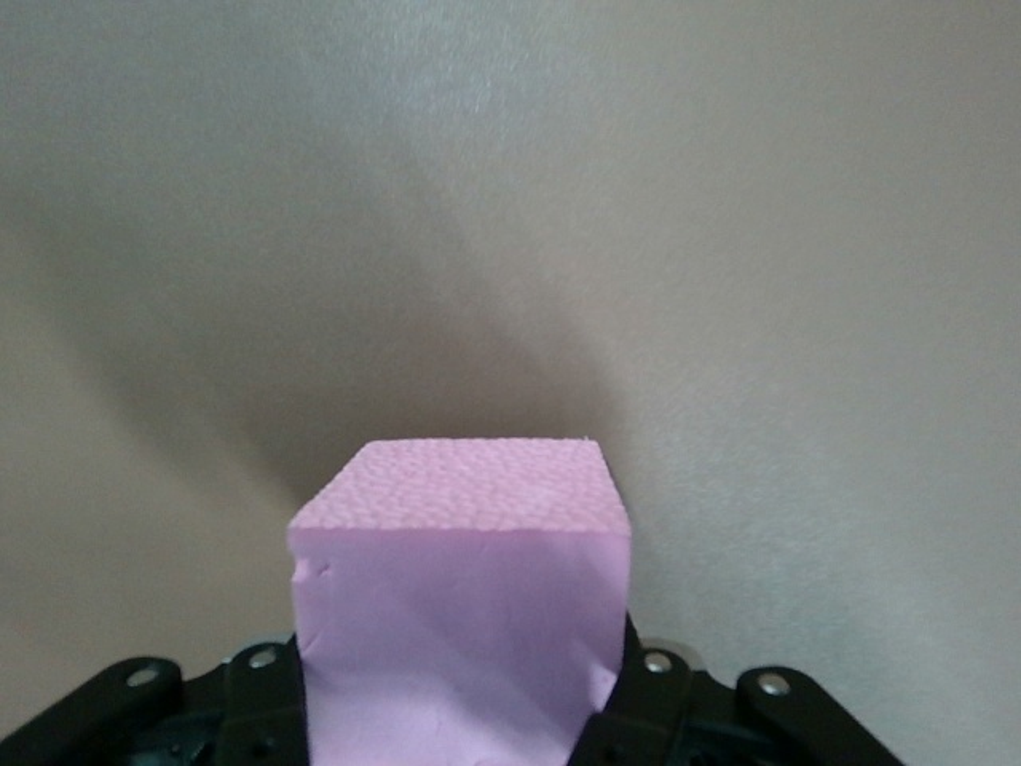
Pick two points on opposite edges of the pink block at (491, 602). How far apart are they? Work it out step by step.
Real size: about 6.0 cm
Opposite edges: (294, 602), (626, 602)
Apparent size = 626 - 294 = 332 px
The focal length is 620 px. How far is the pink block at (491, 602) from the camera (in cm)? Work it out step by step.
Depth = focal length * real size / apparent size = 620 * 6.0 / 332 = 11.2 cm
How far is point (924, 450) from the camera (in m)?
0.175
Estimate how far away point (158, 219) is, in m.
0.174
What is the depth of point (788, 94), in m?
0.161
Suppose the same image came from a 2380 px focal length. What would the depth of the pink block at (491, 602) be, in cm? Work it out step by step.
Depth = focal length * real size / apparent size = 2380 * 6.0 / 332 = 43.0 cm
